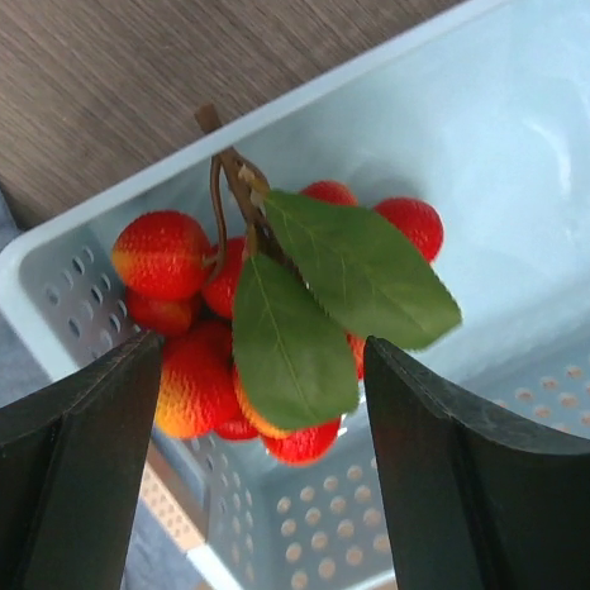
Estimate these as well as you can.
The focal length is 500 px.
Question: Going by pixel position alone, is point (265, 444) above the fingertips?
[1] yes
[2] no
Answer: [2] no

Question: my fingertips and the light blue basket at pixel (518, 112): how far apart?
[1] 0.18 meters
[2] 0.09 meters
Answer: [1] 0.18 meters

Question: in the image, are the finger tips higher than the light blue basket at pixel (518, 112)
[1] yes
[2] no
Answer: [2] no

